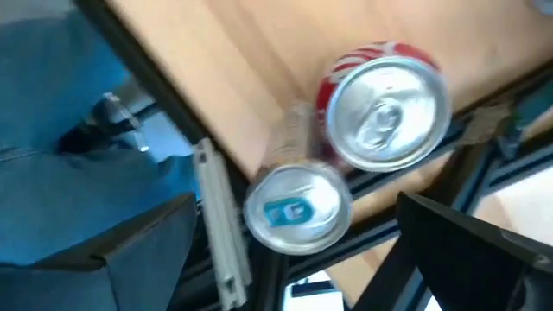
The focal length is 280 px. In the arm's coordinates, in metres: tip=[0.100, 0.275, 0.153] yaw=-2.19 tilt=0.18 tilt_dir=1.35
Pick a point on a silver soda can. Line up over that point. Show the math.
Silver soda can: at (298, 201)
Where the gripper would land: (308, 170)
Offset right in the picture ≈ -0.004 m
Offset up in the picture ≈ -0.015 m
Picture right, in the arm's axes = (cos(yaw), sin(yaw)) = (cos(-2.19), sin(-2.19)) = (-0.580, -0.814)
Picture up, in the arm's axes = (-sin(yaw), cos(yaw)) = (0.814, -0.580)
Move = offset right × picture right + offset up × picture up = -0.004 × (-0.580, -0.814) + (-0.015) × (0.814, -0.580) = (-0.010, 0.012) m
Target = tip + move = (0.100, 0.275) + (-0.010, 0.012) = (0.090, 0.287) m
Length of the move = √((-0.010)² + 0.012²) = 0.016 m
Lined up to begin with (within 0.02 m)? 0.016 < 0.02, so yes
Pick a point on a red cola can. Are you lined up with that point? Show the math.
Red cola can: at (383, 98)
Where the gripper would land: (308, 170)
Offset right in the picture ≈ 0.031 m
Offset up in the picture ≈ 0.034 m
Picture right, in the arm's axes = (cos(yaw), sin(yaw)) = (cos(-2.19), sin(-2.19)) = (-0.580, -0.814)
Picture up, in the arm's axes = (-sin(yaw), cos(yaw)) = (0.814, -0.580)
Move = offset right × picture right + offset up × picture up = 0.031 × (-0.580, -0.814) + 0.034 × (0.814, -0.580) = (0.010, -0.045) m
Target = tip + move = (0.100, 0.275) + (0.010, -0.045) = (0.110, 0.230) m
Length of the move = √(0.010² + (-0.045)²) = 0.046 m
Lined up (within 0.02 m)? 0.046 ≥ 0.02, so no
